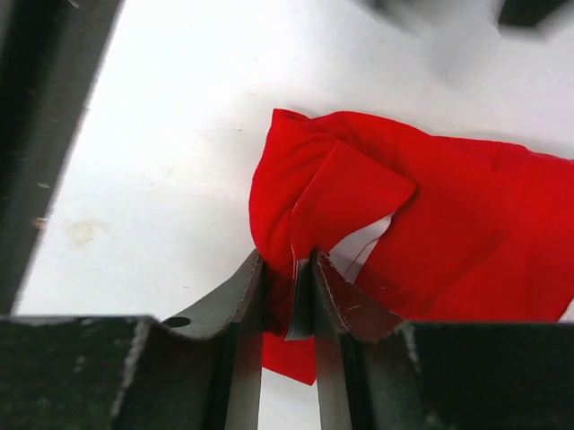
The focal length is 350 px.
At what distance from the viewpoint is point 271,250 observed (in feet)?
0.417

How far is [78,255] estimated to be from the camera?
16.2cm

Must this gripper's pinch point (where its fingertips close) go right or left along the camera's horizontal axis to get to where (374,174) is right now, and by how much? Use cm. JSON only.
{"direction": "right", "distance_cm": 3.3}

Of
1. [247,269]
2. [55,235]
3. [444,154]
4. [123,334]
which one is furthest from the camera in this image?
[55,235]

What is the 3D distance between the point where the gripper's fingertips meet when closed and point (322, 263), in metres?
0.029

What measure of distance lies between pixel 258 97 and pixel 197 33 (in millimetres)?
35

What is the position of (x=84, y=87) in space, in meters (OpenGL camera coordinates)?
(-0.088, 0.056, -0.148)

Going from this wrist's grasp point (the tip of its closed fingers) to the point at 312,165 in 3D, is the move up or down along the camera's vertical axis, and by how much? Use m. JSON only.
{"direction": "up", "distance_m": 0.036}

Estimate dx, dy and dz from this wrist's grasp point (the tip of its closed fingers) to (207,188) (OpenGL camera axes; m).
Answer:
(-0.036, 0.030, -0.007)

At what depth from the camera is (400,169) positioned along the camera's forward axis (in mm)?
142

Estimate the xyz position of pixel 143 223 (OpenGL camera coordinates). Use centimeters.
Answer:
(-6.7, -0.3, -15.9)

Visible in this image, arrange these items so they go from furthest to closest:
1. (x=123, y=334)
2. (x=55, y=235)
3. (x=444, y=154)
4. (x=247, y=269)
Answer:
1. (x=55, y=235)
2. (x=444, y=154)
3. (x=247, y=269)
4. (x=123, y=334)

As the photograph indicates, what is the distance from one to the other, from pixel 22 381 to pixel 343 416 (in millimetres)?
53

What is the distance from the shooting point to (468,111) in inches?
5.95

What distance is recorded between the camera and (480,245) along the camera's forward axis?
137 mm

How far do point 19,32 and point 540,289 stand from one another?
0.748 feet

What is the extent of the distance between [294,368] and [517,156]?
12.7 cm

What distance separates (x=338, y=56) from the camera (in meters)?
0.144

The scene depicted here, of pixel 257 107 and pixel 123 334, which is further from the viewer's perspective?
pixel 257 107

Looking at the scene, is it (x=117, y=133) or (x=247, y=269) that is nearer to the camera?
(x=247, y=269)

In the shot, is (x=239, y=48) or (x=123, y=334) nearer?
(x=123, y=334)

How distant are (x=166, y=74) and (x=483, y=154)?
0.133 meters

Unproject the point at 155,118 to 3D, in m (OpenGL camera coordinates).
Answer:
(-0.058, 0.042, -0.148)

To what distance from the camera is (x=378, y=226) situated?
149 millimetres

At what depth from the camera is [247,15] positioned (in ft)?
0.458

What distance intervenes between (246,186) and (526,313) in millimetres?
123

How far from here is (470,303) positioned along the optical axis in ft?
0.443
